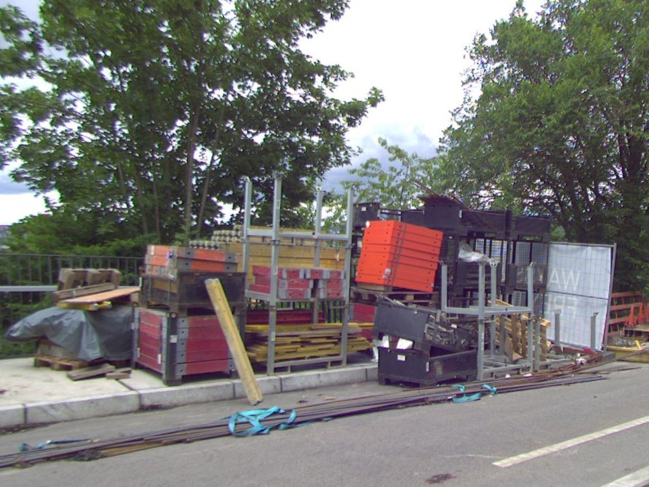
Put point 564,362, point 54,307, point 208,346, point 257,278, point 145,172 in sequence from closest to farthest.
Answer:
point 208,346 → point 54,307 → point 257,278 → point 564,362 → point 145,172

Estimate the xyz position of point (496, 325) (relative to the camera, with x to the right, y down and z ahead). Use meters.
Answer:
(2.94, 1.34, 9.97)

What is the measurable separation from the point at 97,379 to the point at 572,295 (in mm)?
7921

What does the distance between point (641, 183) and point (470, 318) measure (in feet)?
44.9

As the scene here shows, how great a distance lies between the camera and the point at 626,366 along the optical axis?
351 inches

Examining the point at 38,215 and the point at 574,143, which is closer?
the point at 38,215

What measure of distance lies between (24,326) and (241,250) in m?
2.69

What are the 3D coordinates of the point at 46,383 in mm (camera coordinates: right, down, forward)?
(-2957, 1456, 6866)

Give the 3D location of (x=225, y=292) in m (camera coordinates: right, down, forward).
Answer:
(-1.11, 0.54, 7.08)

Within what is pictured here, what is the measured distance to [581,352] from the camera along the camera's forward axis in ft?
29.7

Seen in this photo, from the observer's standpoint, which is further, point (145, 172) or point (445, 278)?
point (145, 172)

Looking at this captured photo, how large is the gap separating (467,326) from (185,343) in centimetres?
475

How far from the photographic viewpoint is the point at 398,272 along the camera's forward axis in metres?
9.12

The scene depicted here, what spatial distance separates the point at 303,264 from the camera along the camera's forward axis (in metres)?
9.09

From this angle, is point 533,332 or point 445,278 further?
point 445,278

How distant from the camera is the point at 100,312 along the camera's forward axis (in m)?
7.60

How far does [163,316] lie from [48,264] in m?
4.15

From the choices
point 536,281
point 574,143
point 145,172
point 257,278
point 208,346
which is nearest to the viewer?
point 208,346

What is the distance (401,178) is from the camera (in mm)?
18410

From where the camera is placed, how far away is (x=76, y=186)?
37.4ft

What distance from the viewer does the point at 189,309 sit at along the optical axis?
7.61m

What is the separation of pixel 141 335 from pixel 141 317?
0.70ft

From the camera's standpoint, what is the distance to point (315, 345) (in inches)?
315
